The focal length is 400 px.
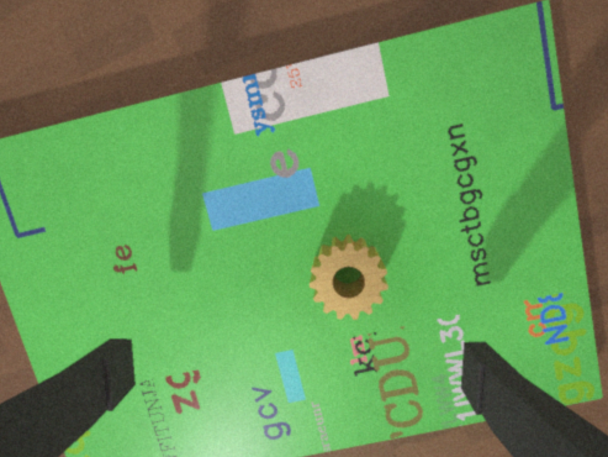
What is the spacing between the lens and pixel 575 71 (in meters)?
0.146

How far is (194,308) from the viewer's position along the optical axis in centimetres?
15.6

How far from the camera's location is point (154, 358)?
160mm

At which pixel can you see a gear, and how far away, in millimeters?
[348,292], 138 millimeters

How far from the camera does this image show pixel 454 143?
13.8 centimetres

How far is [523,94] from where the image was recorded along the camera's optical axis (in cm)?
13.4

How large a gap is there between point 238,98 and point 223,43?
29 millimetres

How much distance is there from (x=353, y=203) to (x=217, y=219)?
50 millimetres

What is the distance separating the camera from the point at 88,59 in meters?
0.161

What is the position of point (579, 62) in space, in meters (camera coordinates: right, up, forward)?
(0.104, 0.063, 0.145)

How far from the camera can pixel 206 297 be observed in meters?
0.154

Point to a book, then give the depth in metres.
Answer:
(244,229), 0.149 metres

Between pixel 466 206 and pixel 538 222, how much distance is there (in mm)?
27

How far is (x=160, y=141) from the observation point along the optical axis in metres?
0.147

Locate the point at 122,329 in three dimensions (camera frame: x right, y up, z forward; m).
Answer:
(-0.070, -0.039, 0.159)

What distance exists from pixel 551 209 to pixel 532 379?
0.217ft
